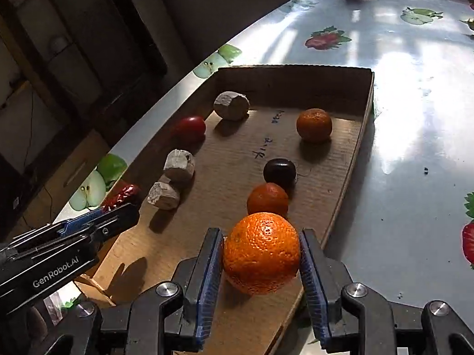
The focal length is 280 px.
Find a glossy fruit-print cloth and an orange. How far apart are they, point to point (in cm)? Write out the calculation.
Glossy fruit-print cloth: pixel (445, 131), depth ≈ 21.8 cm
Orange: pixel (261, 252), depth ≈ 10.4 cm
Difference in the image plane ≈ 18.4 cm
Depth difference = 21.8 - 10.4 = 11.4 cm
Total distance = √(difference in the image plane² + depth difference²) = √(18.4² + 11.4²) = 21.6 cm
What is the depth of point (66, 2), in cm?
126.1
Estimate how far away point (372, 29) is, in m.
0.386
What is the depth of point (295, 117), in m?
0.289
